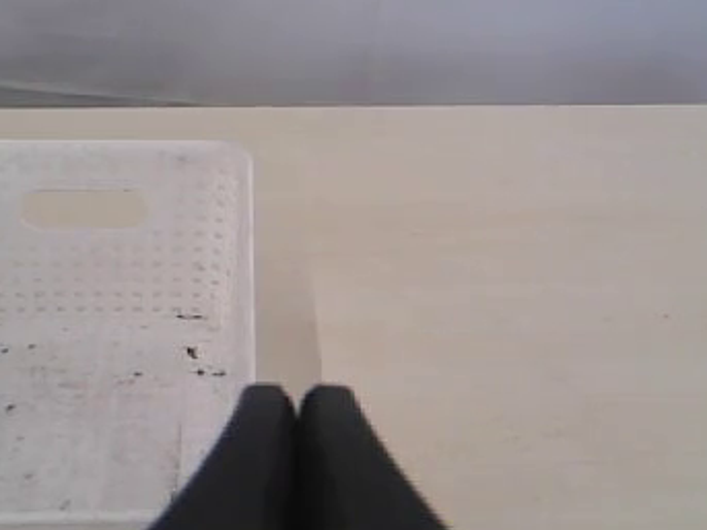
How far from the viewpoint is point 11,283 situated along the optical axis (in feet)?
1.49

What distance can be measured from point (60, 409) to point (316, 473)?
13.30 inches

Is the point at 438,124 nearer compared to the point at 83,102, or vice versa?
the point at 438,124

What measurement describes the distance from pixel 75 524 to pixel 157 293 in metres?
0.23

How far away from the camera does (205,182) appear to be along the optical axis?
43.5 cm

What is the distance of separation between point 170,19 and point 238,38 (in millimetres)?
66

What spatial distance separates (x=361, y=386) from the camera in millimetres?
446

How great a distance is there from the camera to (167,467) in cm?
39.0

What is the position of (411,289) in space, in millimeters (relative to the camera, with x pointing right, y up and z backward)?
(29, -12, -513)

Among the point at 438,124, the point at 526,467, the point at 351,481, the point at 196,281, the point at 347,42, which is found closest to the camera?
the point at 351,481

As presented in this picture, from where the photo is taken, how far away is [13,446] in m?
0.39

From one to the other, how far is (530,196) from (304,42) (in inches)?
16.35

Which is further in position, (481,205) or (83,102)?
(83,102)

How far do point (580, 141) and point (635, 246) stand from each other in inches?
5.33

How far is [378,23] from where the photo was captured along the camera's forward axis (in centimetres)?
94.9

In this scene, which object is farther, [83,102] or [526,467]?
[83,102]

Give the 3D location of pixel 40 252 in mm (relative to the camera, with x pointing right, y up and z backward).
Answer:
(-140, 5, -446)

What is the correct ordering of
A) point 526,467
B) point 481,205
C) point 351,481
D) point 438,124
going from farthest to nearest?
point 438,124
point 481,205
point 526,467
point 351,481

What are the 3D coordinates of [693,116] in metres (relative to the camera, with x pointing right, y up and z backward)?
(0.235, 0.104, -0.726)

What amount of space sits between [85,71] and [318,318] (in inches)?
22.41

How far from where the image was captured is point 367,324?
48.4 cm

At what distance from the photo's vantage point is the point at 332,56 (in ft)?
3.17

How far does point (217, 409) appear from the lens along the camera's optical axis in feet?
1.38
